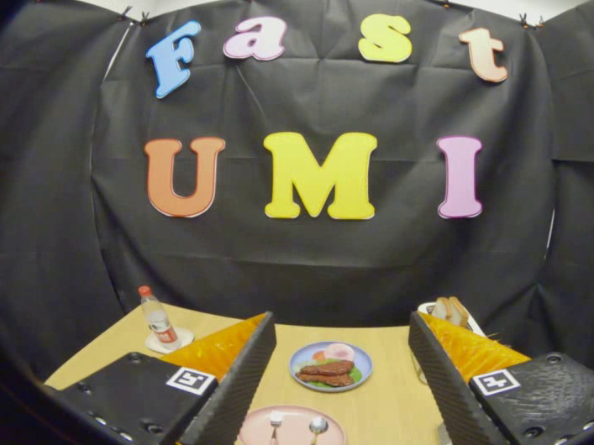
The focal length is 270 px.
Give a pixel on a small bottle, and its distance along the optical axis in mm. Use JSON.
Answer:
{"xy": [156, 319], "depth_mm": 582}

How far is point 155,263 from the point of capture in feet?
3.051

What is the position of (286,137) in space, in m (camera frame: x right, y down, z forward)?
(-0.042, -0.305, 0.820)

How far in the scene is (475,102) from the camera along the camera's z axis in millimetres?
712

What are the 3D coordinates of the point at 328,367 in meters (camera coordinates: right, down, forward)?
(0.052, 0.399, 0.556)

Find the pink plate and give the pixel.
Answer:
[252,440]

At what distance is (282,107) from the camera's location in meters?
0.805

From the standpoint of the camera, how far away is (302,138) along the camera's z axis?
813mm

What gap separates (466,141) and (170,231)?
1.093m

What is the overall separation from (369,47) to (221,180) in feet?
2.419

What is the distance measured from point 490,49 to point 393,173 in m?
0.761

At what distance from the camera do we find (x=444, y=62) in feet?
2.291

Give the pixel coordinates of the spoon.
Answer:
[318, 428]

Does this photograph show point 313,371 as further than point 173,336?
No

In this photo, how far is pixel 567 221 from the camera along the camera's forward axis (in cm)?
59.1

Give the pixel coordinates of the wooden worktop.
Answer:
(388, 410)

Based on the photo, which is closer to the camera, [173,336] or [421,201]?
[173,336]

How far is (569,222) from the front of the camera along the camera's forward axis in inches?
22.96

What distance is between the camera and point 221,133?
84.4 centimetres

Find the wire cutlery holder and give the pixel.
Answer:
(445, 437)

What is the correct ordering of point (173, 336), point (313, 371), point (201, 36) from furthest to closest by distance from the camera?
point (201, 36) → point (173, 336) → point (313, 371)

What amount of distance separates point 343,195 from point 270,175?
23.8 cm
